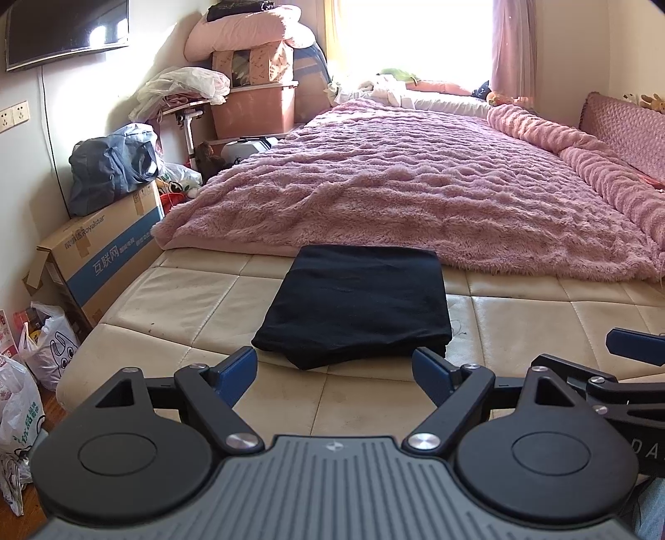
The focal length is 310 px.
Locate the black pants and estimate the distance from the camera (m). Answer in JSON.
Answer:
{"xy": [355, 305], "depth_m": 0.408}

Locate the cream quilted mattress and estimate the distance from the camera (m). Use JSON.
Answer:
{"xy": [187, 307], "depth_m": 0.460}

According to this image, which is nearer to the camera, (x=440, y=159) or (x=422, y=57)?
(x=440, y=159)

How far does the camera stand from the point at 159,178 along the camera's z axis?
1.326 meters

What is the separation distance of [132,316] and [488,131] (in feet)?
6.282

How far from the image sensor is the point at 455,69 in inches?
82.11

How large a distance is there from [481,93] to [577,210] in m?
2.093

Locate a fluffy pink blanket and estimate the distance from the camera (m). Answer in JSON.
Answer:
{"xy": [415, 187], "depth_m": 0.659}

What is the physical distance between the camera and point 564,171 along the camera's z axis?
998mm

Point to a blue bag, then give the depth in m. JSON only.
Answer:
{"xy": [112, 165], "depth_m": 0.944}

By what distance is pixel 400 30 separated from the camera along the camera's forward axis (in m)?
1.923

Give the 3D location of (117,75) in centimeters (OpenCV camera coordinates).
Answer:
(-109.0, -102.4, 102.1)

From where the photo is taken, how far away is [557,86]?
162.8 centimetres

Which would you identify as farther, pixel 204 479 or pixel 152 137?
pixel 152 137

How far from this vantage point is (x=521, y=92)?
174.2 centimetres

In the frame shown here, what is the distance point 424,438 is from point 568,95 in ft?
9.582

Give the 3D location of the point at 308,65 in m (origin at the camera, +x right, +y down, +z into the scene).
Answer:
(-0.185, -1.579, 1.901)

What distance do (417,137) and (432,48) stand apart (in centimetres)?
164.1

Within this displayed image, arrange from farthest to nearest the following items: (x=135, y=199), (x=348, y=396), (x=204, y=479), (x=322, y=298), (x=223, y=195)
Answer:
(x=135, y=199) > (x=223, y=195) > (x=322, y=298) > (x=348, y=396) > (x=204, y=479)

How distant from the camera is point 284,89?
173.9cm

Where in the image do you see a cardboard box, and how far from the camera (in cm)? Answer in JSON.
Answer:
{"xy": [108, 258], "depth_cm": 101.6}

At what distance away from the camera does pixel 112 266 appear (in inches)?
40.79
